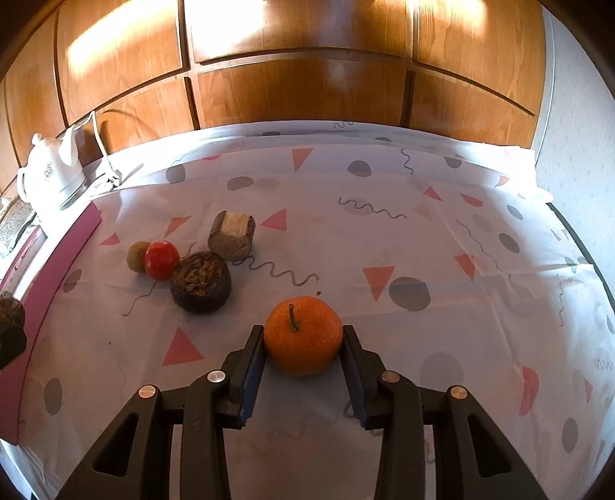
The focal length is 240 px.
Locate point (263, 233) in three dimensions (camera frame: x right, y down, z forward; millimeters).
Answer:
(-32, -29, 191)

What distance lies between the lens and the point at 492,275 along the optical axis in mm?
154

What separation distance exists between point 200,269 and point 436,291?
0.159 m

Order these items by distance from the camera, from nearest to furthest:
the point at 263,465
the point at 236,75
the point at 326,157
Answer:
the point at 263,465 < the point at 326,157 < the point at 236,75

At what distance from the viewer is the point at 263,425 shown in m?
0.095

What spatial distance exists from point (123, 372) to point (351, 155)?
11.93 inches

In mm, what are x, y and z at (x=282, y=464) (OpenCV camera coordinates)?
(-9, 90, 82)

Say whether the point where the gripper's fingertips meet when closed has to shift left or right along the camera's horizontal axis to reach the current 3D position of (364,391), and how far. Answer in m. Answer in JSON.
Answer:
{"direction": "right", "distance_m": 0.020}

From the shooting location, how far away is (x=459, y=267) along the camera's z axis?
6.35 inches

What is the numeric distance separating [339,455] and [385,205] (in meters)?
0.210

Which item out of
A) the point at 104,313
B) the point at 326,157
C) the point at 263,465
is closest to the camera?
the point at 263,465

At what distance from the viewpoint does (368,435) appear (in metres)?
0.090

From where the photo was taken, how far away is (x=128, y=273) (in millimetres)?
161

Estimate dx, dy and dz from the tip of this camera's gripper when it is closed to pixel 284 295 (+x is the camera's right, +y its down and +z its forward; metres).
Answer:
(-0.013, -0.020, 0.020)

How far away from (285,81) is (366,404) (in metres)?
0.431

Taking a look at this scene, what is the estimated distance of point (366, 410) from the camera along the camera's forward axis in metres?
0.066

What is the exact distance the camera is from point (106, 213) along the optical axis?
22.3 centimetres

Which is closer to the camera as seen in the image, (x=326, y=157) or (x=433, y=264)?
(x=433, y=264)

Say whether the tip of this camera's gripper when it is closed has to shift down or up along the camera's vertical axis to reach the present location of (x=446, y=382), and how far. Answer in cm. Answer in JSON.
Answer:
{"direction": "down", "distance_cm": 2.7}

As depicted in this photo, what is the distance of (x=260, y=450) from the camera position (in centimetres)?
8.6

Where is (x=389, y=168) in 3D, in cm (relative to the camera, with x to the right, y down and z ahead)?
(10.7, -12.3, 25.9)

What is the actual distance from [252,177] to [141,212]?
0.137m

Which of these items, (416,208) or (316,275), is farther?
(416,208)

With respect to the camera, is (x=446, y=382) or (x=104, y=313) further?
(x=104, y=313)

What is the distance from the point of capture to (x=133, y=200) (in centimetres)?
23.3

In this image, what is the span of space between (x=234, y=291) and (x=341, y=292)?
0.070 m

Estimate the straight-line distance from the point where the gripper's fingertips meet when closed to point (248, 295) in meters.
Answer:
0.045
